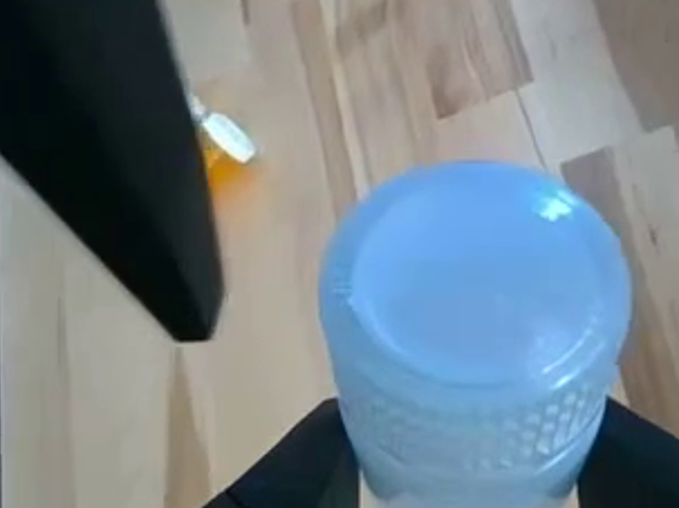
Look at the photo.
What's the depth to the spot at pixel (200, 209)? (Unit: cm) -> Roughly 7.9 centimeters.
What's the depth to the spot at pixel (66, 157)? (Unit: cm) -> Roughly 6.7 centimeters.
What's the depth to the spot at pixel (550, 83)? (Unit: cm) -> Roughly 29.4 centimeters.
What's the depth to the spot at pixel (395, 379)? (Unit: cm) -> Roughly 7.0 centimeters.
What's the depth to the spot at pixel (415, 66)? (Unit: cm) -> Roughly 32.9 centimeters.
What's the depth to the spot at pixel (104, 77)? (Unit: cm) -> Roughly 6.4 centimeters.
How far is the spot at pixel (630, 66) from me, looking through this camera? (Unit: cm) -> Roughly 28.0 centimeters.
